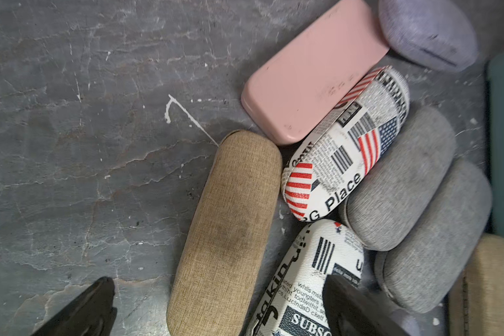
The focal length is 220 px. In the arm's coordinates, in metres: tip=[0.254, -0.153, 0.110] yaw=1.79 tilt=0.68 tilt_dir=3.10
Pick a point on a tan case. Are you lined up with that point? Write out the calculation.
Tan case: at (226, 246)
Going straight down, the gripper lands at: (201, 260)
Error right in the picture ≈ 0.018 m
Error up in the picture ≈ 0.009 m
Picture right, in the arm's axes = (cos(yaw), sin(yaw)) = (cos(1.79), sin(1.79)) = (-0.217, 0.976)
Picture up, in the arm's axes = (-sin(yaw), cos(yaw)) = (-0.976, -0.217)
Move = error right × picture right + error up × picture up = 0.018 × (-0.217, 0.976) + 0.009 × (-0.976, -0.217) = (-0.013, 0.016) m
Goal = tip + move = (0.254, -0.153) + (-0.013, 0.016) = (0.241, -0.137) m
Length of the move = √((-0.013)² + 0.016²) = 0.021 m
Lined up (within 0.02 m)? 0.021 ≥ 0.02, so no
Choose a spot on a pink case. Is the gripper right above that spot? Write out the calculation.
Pink case: at (314, 70)
Going straight down, the gripper lands at: (201, 260)
Error right in the picture ≈ 0.101 m
Error up in the picture ≈ 0.152 m
Picture right, in the arm's axes = (cos(yaw), sin(yaw)) = (cos(1.79), sin(1.79)) = (-0.217, 0.976)
Picture up, in the arm's axes = (-sin(yaw), cos(yaw)) = (-0.976, -0.217)
Move = error right × picture right + error up × picture up = 0.101 × (-0.217, 0.976) + 0.152 × (-0.976, -0.217) = (-0.170, 0.066) m
Goal = tip + move = (0.254, -0.153) + (-0.170, 0.066) = (0.084, -0.087) m
Length of the move = √((-0.170)² + 0.066²) = 0.182 m
Lined up (within 0.02 m)? 0.182 ≥ 0.02, so no
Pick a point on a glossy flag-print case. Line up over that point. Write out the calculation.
Glossy flag-print case: at (345, 144)
Going straight down, the gripper lands at: (201, 260)
Error right in the picture ≈ 0.120 m
Error up in the picture ≈ 0.086 m
Picture right, in the arm's axes = (cos(yaw), sin(yaw)) = (cos(1.79), sin(1.79)) = (-0.217, 0.976)
Picture up, in the arm's axes = (-sin(yaw), cos(yaw)) = (-0.976, -0.217)
Move = error right × picture right + error up × picture up = 0.120 × (-0.217, 0.976) + 0.086 × (-0.976, -0.217) = (-0.110, 0.098) m
Goal = tip + move = (0.254, -0.153) + (-0.110, 0.098) = (0.144, -0.055) m
Length of the move = √((-0.110)² + 0.098²) = 0.147 m
Already lined up (within 0.02 m)? 0.147 ≥ 0.02, so no
